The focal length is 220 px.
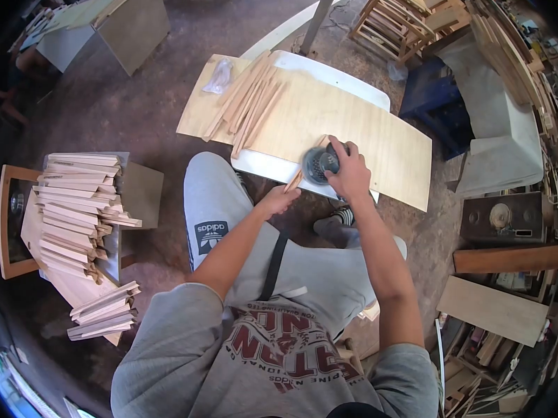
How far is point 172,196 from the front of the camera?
99.2 centimetres

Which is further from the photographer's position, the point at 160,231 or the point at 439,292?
the point at 439,292

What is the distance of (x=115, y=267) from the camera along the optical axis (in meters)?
0.504

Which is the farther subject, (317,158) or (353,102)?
(353,102)

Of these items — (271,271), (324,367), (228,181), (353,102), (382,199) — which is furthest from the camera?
(382,199)

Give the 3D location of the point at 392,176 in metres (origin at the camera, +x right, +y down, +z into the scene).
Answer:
(0.413, -0.122, 0.698)

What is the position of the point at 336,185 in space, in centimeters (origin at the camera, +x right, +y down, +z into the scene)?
(12.8, -5.3, 46.7)

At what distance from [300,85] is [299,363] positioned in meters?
0.771

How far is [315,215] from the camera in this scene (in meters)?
1.078

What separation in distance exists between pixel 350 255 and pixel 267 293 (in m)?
0.255

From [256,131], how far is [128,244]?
86.9cm

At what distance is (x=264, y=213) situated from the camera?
0.525 meters

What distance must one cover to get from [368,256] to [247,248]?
0.860 ft

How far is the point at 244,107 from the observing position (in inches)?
23.12

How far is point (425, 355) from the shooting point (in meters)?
0.209

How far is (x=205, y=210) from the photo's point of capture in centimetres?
48.5

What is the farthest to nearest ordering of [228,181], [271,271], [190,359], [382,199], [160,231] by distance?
[382,199]
[160,231]
[228,181]
[271,271]
[190,359]

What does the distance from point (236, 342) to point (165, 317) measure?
0.345 ft

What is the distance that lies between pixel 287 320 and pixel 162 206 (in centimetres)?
89.0

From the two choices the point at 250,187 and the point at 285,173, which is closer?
the point at 285,173

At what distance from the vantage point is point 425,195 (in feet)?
2.385

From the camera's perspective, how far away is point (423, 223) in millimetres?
1238

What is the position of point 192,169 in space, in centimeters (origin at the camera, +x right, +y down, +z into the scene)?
(-22.3, -10.5, 51.6)
